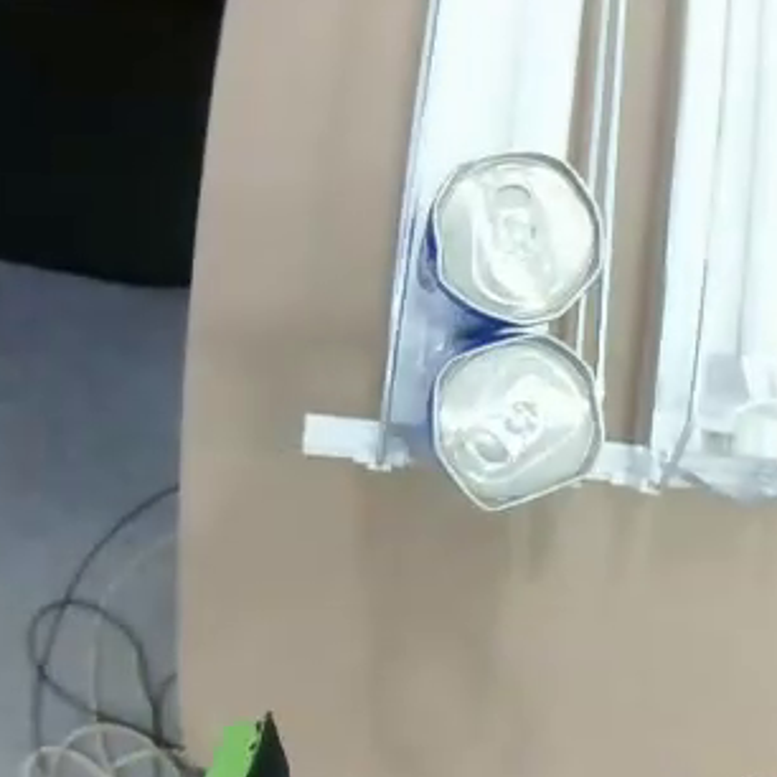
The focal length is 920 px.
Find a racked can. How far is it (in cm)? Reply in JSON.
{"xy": [516, 229], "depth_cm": 25.8}
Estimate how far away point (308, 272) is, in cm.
38.8
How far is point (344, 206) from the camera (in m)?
0.387
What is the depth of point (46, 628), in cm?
126.1
